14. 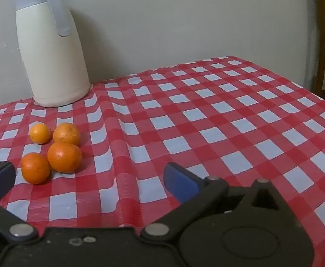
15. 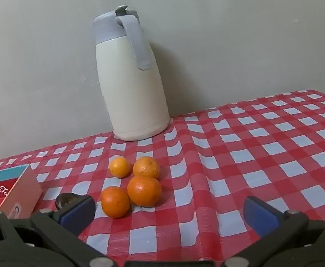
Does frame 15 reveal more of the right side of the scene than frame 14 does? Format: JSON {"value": "no"}
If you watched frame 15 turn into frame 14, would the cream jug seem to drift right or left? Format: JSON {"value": "left"}
